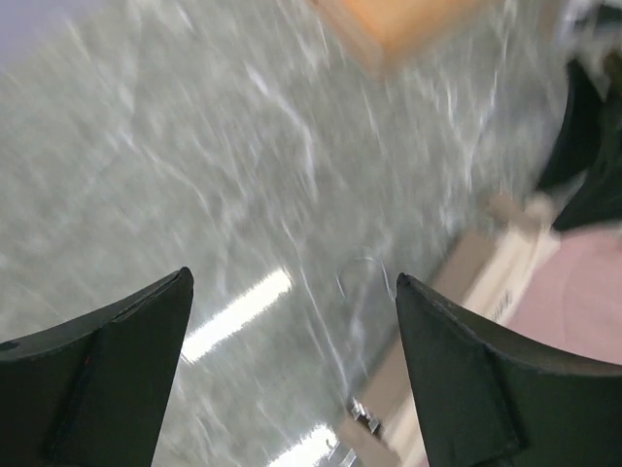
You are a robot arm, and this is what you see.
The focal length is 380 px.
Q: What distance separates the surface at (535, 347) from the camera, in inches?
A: Around 3.0 in
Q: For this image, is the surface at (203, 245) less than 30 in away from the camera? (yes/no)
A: Yes
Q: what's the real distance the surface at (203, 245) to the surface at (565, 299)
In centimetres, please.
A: Around 34.7 cm
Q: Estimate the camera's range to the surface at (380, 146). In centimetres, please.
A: Around 38.2 cm
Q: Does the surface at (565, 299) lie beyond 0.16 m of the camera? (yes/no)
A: Yes
